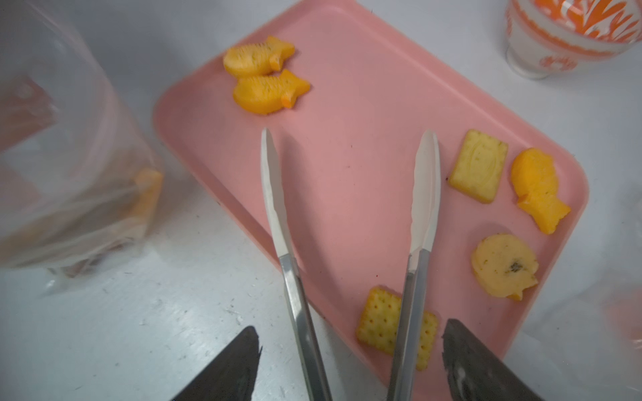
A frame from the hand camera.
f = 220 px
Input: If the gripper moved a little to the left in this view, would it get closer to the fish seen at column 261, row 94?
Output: yes
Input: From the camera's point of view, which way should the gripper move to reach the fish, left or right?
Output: left
